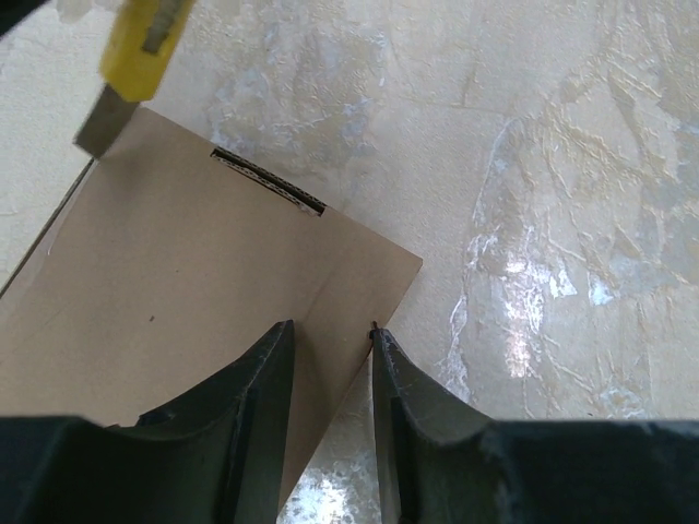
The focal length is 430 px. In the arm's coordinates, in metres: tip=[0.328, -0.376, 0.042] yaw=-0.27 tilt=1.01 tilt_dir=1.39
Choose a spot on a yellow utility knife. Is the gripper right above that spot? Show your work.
Yellow utility knife: at (149, 26)
Where the gripper would land: (334, 335)
Error right in the picture ~ -0.053 m
Error up in the picture ~ 0.096 m
Picture right, in the arm's axes = (cos(yaw), sin(yaw)) = (cos(-0.27), sin(-0.27)) = (0.964, -0.267)
Picture up, in the arm's axes = (-sin(yaw), cos(yaw)) = (0.267, 0.964)
Move = error right * picture right + error up * picture up = -0.053 * (0.964, -0.267) + 0.096 * (0.267, 0.964) = (-0.025, 0.107) m
Target = tip + move = (0.328, -0.376) + (-0.025, 0.107) = (0.303, -0.269) m
Distance to move = sqrt((-0.025)**2 + 0.107**2) = 0.110 m
Lined up (within 0.02 m)? 0.110 >= 0.02, so no
